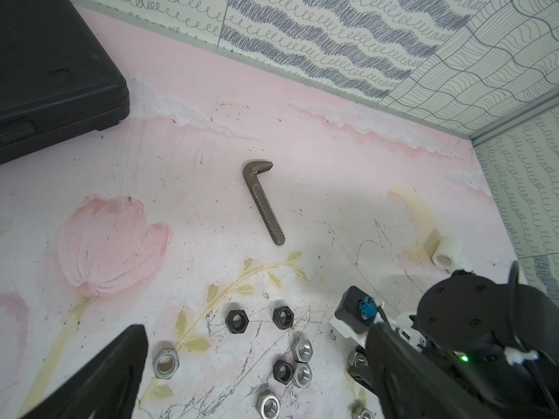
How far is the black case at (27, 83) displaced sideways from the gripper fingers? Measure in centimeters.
I'd say 24.7 cm left.
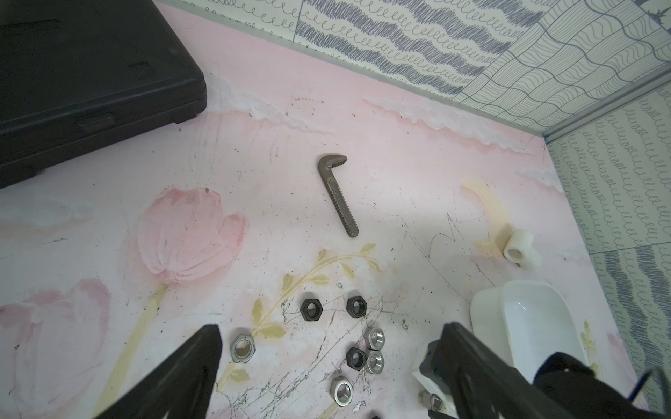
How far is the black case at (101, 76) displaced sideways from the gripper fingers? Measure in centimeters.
I'd say 25.1 cm left.
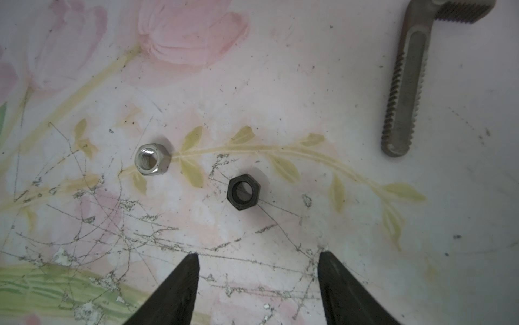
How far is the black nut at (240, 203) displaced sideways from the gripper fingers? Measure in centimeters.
I'd say 1.3 cm left.
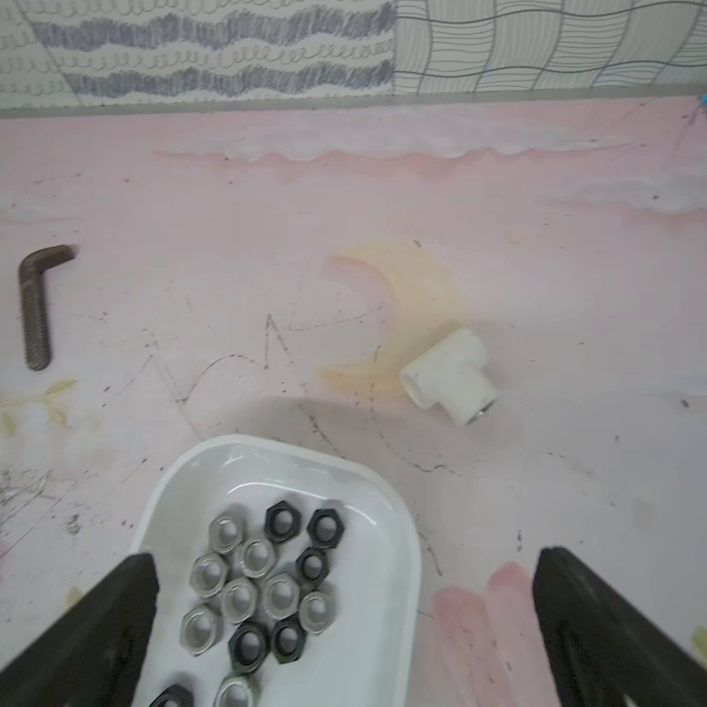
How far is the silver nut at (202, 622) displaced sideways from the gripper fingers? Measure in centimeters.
I'd say 9.5 cm left.
